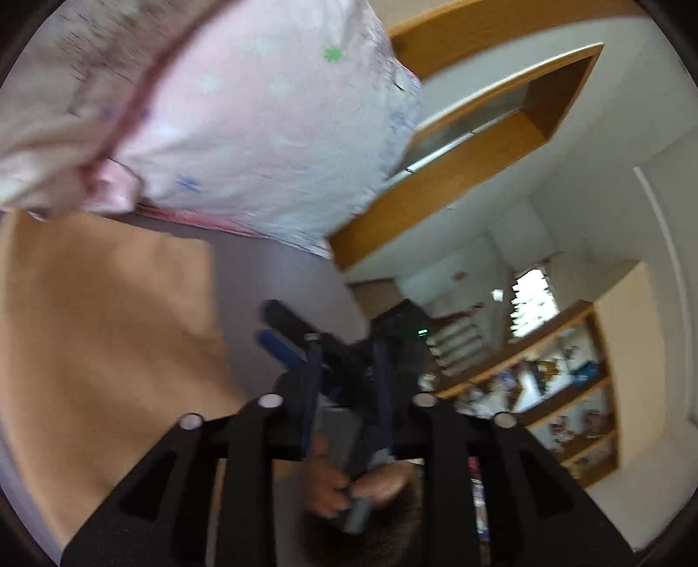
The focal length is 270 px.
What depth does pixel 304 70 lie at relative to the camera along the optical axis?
18.6 centimetres

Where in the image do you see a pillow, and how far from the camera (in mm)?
(244, 130), 198 mm

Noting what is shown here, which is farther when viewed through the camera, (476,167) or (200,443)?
(476,167)

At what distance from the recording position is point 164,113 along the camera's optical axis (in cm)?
14.8

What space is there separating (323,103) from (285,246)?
0.963 ft

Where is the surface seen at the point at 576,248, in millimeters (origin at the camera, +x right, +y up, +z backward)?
(3237, 533, -2751)

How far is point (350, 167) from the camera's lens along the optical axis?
13.04 inches

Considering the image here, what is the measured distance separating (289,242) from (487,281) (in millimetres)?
4058

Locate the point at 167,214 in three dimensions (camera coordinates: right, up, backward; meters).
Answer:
(-0.193, 0.077, -0.233)

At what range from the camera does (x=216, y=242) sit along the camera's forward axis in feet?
1.07

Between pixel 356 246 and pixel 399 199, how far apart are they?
43.1 cm

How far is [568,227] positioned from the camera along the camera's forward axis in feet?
9.09

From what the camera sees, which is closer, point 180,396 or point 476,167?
point 180,396

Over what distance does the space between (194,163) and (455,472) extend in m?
0.27

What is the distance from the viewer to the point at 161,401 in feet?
0.52

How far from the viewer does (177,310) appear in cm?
22.1

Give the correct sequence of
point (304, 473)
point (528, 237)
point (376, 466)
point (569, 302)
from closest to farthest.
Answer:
point (376, 466) → point (304, 473) → point (569, 302) → point (528, 237)

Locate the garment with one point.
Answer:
[100, 348]

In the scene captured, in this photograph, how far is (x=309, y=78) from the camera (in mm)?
194
